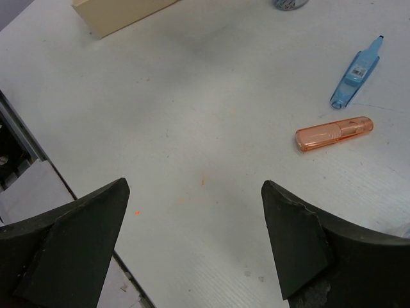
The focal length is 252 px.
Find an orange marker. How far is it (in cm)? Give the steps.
Pixel: (335, 133)
Edges: (296, 142), (372, 120)
Apparent size = sqrt((372 - 296)**2 + (142 - 120)**2) = 79 px
True size ~ 8.7 cm
Depth = focal length * true size / apparent size = 252 * 8.7 / 79 = 27.8 cm
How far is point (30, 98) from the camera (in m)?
0.475
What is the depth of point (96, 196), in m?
0.111
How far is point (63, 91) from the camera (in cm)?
45.5
